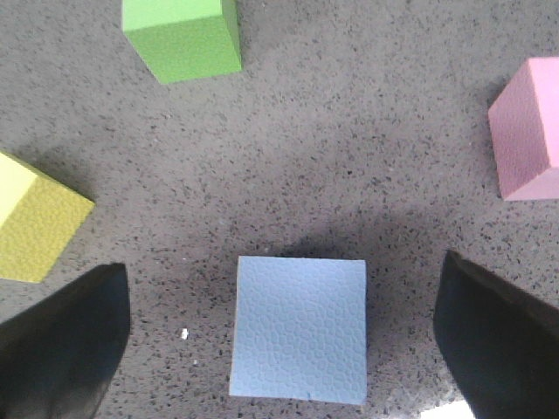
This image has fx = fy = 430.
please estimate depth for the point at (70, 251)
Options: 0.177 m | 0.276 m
0.276 m
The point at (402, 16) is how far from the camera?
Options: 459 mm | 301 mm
301 mm
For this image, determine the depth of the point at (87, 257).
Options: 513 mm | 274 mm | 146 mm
274 mm
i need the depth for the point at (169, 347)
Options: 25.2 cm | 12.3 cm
25.2 cm
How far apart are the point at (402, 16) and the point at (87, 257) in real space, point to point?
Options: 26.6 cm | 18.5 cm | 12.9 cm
26.6 cm
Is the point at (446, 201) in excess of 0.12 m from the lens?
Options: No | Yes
Yes
